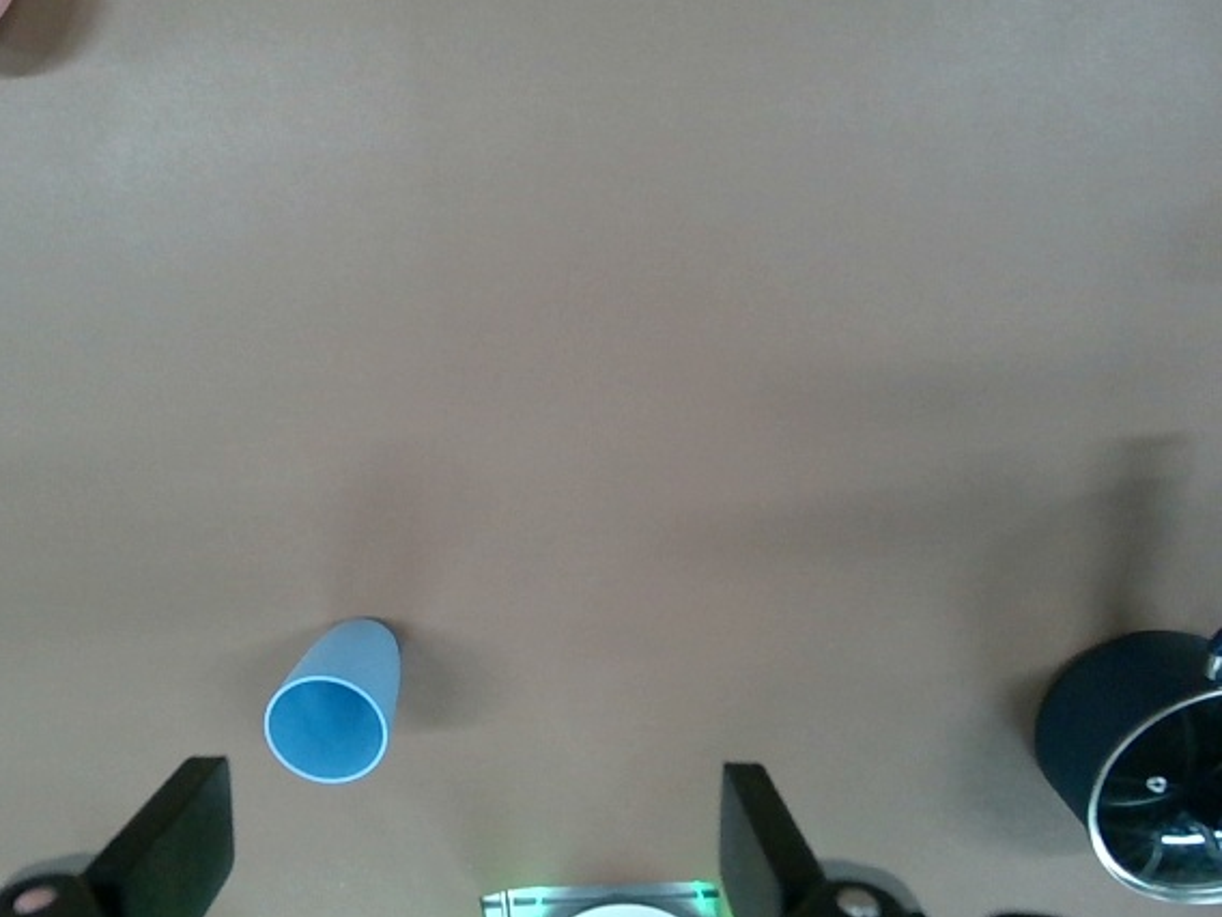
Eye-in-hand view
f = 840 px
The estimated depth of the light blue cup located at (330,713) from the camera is 57.7 centimetres.
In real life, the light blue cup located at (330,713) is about 11.2 centimetres long.
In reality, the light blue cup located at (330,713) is 7.6 centimetres wide.
